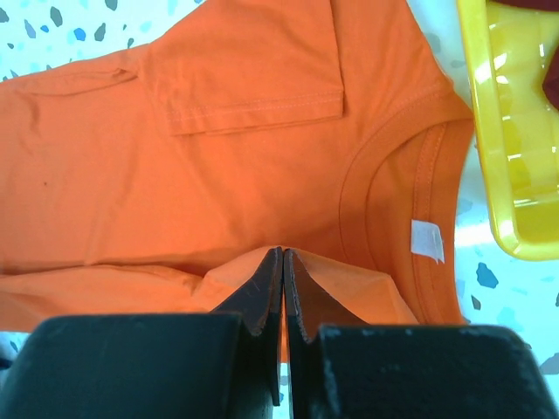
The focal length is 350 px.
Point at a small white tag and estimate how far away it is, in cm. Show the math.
Location: (427, 241)
Endpoints: (410, 241), (442, 241)
Apparent size = 442 - 410 = 32 px
Physical size ≈ 2.4 cm
Depth = focal length * physical size / apparent size = 350 * 2.4 / 32 = 26.2 cm
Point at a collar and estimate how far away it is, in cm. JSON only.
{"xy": [423, 188], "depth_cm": 25.0}
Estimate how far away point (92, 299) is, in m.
0.407
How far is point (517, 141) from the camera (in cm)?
22.2
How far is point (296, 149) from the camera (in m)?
0.277
